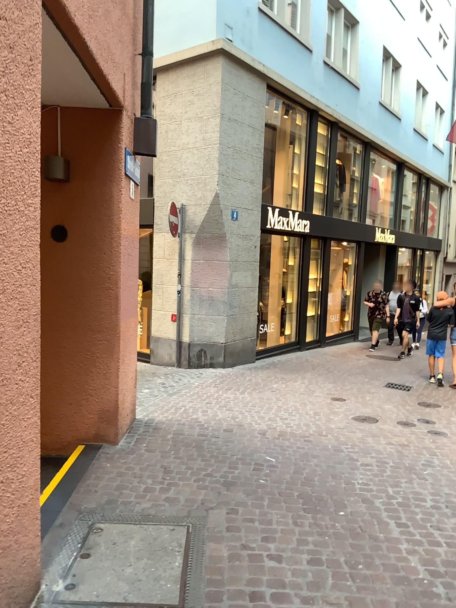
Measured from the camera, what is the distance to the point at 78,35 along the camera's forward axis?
2740mm

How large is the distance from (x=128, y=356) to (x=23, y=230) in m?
2.96

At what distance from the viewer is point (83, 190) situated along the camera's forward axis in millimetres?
4039

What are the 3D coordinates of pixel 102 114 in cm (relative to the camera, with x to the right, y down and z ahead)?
(-99, -146, 402)

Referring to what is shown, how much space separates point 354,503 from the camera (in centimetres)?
331

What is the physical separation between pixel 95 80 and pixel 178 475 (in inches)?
108

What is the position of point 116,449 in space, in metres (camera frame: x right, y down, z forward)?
(-0.90, 1.23, 4.12)

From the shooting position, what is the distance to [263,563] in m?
2.56

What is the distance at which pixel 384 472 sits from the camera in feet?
12.8

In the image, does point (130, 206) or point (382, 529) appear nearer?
point (382, 529)

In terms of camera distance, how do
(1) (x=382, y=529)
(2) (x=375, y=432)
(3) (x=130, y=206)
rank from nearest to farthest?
(1) (x=382, y=529), (3) (x=130, y=206), (2) (x=375, y=432)

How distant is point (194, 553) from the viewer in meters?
2.62

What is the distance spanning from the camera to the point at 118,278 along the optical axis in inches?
171

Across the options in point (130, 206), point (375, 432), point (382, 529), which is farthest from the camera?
point (375, 432)

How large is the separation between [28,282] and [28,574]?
1.25m

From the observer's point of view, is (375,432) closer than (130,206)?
No

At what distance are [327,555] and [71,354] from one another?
2.51 metres

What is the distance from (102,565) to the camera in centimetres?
247

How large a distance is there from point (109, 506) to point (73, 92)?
9.14 ft

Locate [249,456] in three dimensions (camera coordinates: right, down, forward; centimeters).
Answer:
(18, 130, 413)

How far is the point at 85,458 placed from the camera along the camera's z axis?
385 centimetres

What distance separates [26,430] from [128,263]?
2.74m
